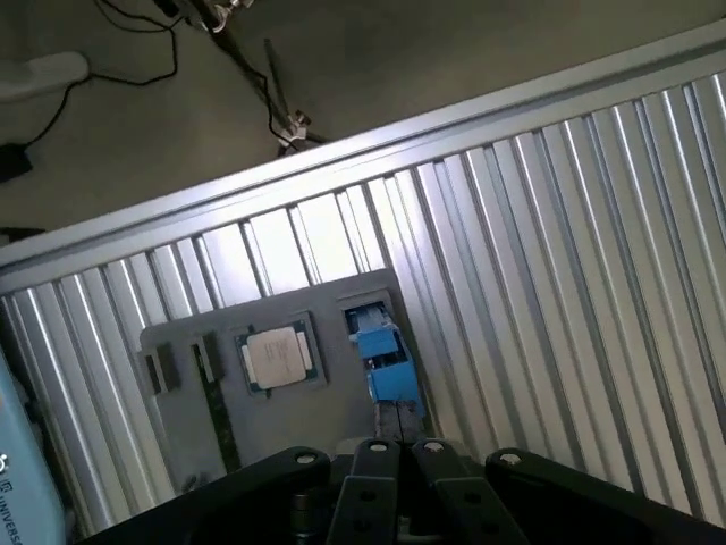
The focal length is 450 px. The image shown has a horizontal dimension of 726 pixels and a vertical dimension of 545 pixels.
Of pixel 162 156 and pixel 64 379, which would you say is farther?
pixel 162 156

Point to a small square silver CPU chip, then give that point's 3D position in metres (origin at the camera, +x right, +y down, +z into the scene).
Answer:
[277, 358], at (-0.063, 0.060, 0.333)

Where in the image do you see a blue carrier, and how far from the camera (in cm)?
[383, 360], 19.6 cm

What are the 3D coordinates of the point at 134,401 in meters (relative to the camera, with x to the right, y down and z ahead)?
(-0.182, 0.099, 0.354)

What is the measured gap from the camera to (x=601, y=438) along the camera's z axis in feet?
1.156

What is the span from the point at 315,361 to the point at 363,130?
36.20 inches

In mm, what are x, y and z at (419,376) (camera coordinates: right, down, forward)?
(45, 78, 352)

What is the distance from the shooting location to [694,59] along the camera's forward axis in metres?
0.339

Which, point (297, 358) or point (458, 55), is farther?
point (458, 55)

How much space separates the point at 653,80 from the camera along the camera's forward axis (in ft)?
1.114

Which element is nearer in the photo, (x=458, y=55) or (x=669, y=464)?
(x=669, y=464)

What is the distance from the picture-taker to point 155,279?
0.354 meters

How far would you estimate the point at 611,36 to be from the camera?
1.112m

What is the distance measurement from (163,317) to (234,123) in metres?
0.937

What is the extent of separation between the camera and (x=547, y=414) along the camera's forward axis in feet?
1.155

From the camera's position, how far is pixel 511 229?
1.153 feet

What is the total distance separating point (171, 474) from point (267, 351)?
134 millimetres

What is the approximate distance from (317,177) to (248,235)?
70mm

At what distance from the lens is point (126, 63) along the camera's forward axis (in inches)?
45.80
